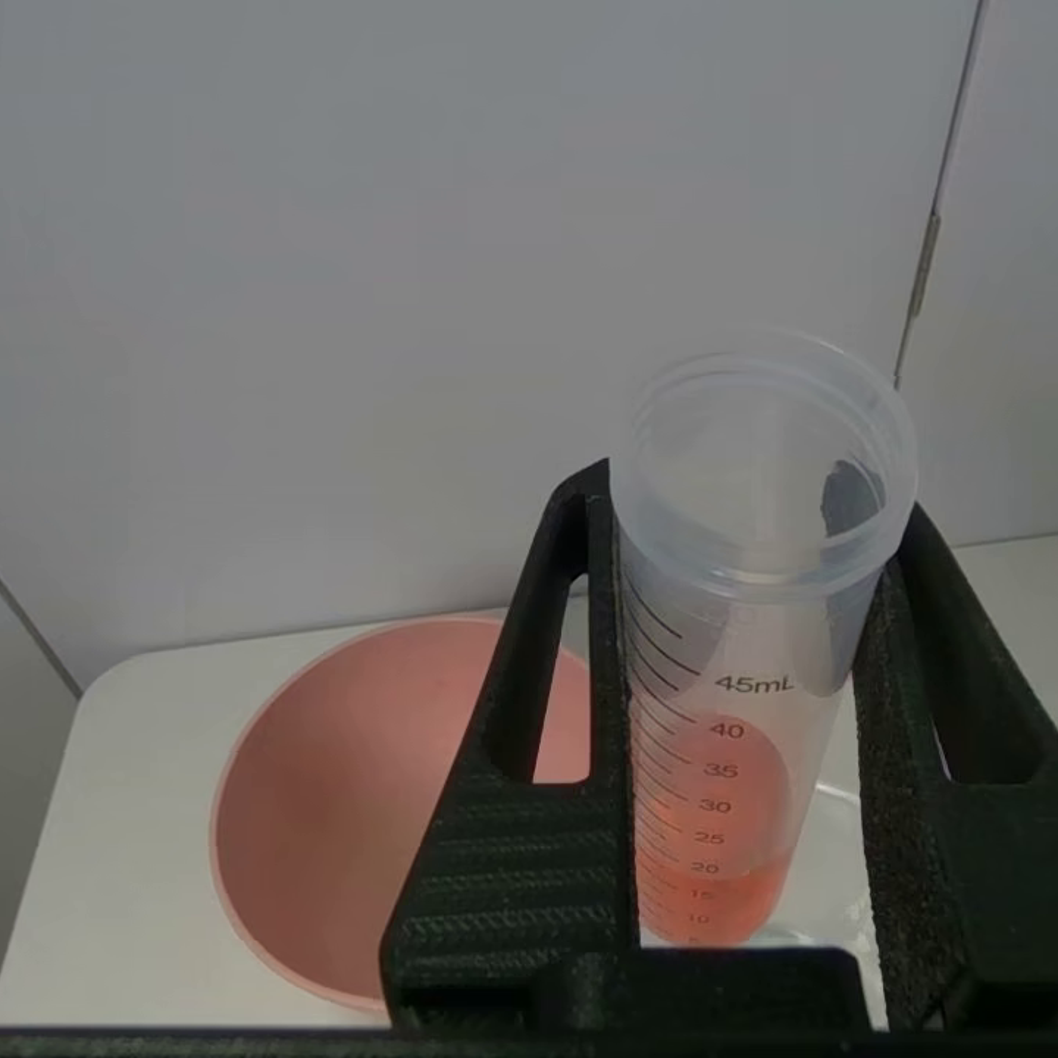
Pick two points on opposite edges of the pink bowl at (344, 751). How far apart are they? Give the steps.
Physical span ≈ 12.9 cm
Edges: (278, 971), (384, 629)
Apparent span = sqrt((384 - 278)^2 + (971 - 629)^2) = 358 px
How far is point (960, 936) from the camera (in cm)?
6.6
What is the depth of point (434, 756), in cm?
39.2
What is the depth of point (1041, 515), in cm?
50.7
